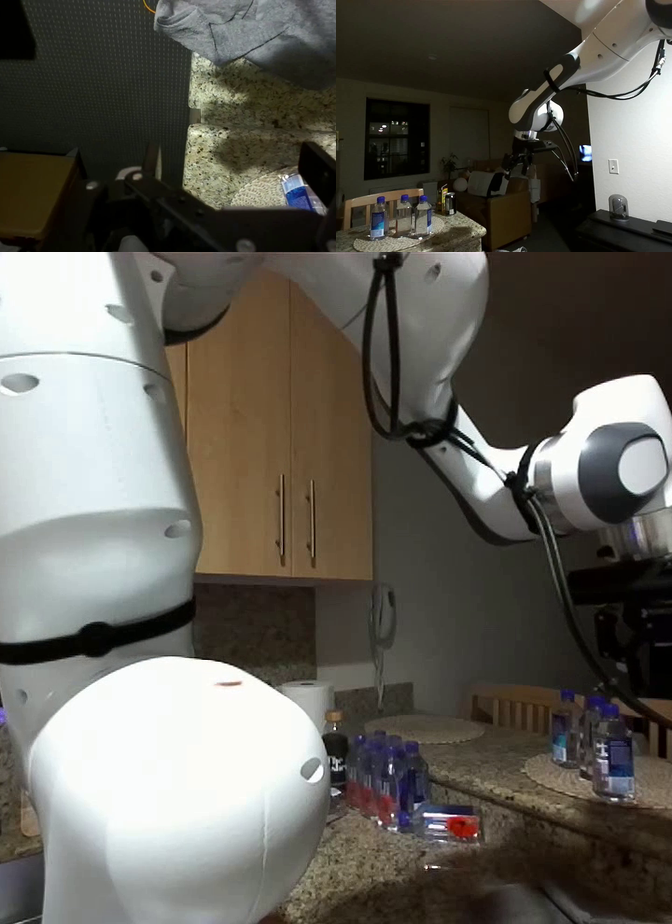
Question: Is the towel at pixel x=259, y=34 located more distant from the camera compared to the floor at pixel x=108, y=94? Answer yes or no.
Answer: no

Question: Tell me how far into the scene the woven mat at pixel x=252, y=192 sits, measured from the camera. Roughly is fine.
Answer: 0.62 m

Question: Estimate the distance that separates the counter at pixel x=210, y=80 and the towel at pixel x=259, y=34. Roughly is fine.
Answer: 0.15 m

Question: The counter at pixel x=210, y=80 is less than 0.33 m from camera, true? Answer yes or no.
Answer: no

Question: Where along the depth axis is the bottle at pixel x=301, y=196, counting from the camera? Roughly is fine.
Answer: 0.53 m

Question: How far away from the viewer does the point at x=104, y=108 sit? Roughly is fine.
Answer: 1.69 m

